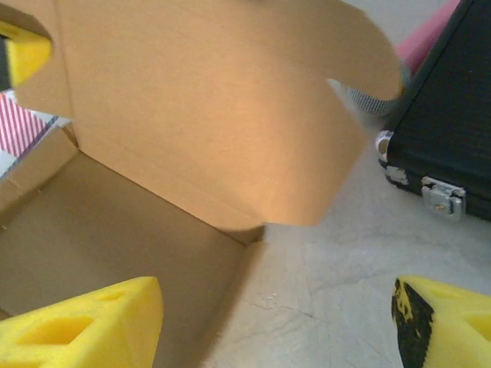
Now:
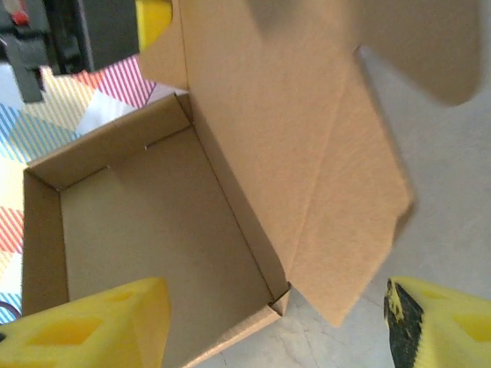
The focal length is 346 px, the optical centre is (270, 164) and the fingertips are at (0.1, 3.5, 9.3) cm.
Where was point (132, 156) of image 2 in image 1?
[27, 205]
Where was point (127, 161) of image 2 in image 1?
[24, 211]
